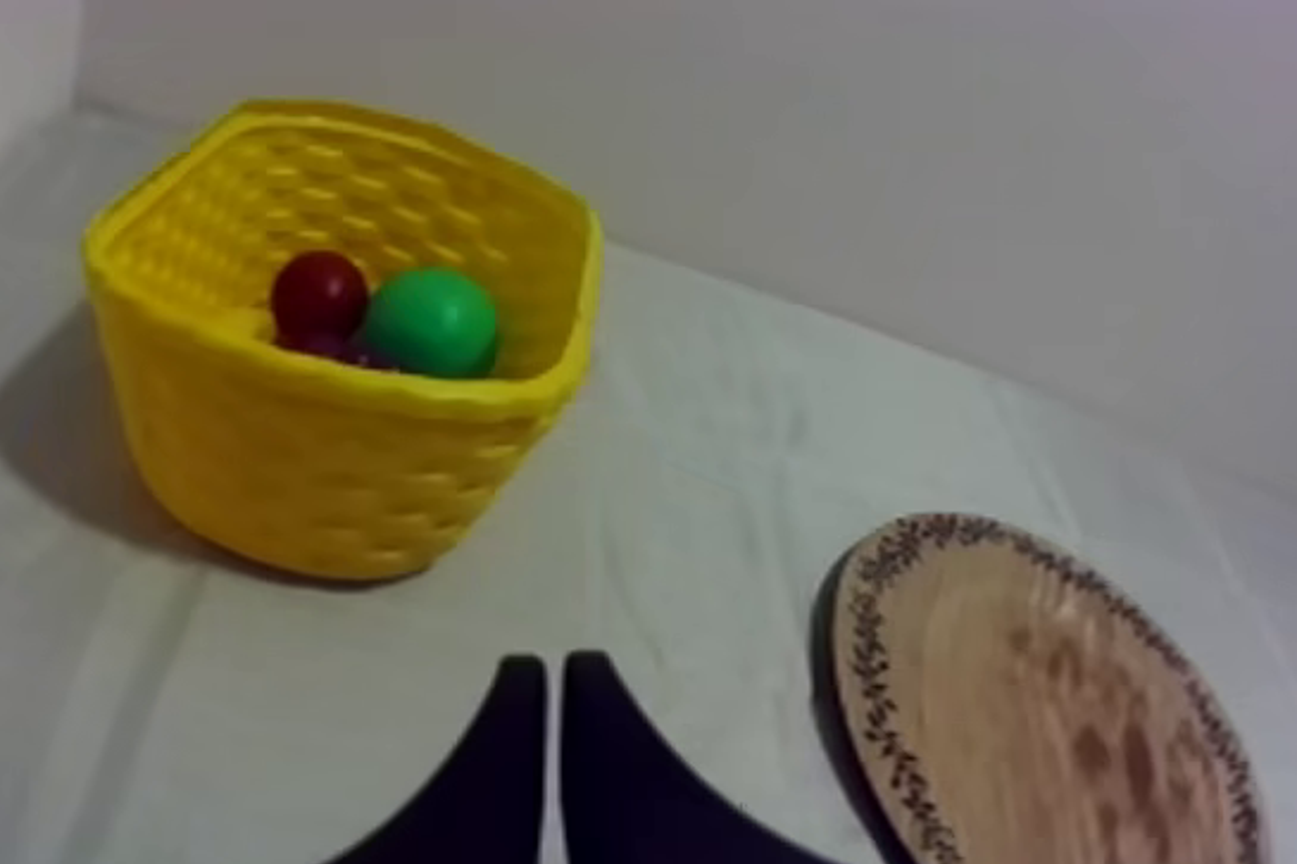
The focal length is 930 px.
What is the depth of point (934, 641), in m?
0.43
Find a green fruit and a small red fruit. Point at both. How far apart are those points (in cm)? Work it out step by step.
Green fruit: pixel (431, 322), depth ≈ 41.2 cm
Small red fruit: pixel (320, 293), depth ≈ 42.1 cm
Gap across the image ≈ 5.7 cm
Depth gap = 42.1 − 41.2 = 0.9 cm
Straight-line distance = √(gap across the image² + depth gap²) = √(5.7² + 0.9²) = 5.8 cm
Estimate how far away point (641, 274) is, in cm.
65.8
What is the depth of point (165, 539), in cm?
34.0
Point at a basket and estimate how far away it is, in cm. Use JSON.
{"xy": [331, 453], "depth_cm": 29.1}
